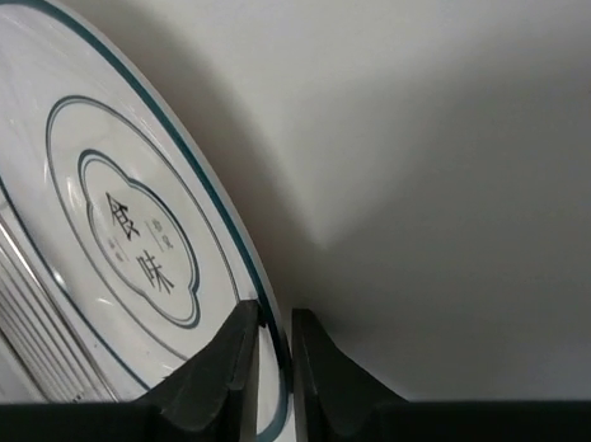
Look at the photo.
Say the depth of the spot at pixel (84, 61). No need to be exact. about 150 millimetres
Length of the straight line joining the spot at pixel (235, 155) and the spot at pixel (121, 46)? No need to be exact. about 49 millimetres
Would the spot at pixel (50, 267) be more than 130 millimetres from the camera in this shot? yep
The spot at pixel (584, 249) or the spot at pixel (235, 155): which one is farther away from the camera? the spot at pixel (235, 155)
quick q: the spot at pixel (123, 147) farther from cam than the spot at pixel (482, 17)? yep
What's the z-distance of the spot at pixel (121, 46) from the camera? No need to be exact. about 145 millimetres
